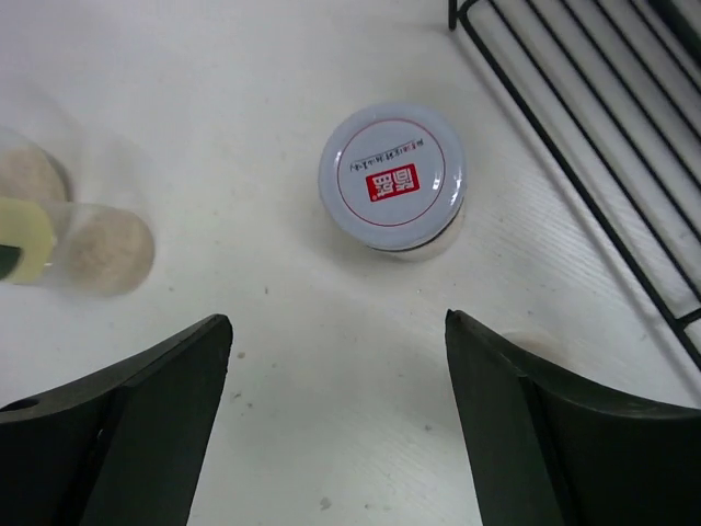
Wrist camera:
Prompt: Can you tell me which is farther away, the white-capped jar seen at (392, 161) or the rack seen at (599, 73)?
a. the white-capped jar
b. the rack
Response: b. the rack

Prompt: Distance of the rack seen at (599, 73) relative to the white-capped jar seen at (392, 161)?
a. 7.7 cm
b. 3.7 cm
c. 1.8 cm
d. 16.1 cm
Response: d. 16.1 cm

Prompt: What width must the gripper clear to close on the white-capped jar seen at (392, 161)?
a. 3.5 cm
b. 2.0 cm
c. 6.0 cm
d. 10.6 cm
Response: c. 6.0 cm

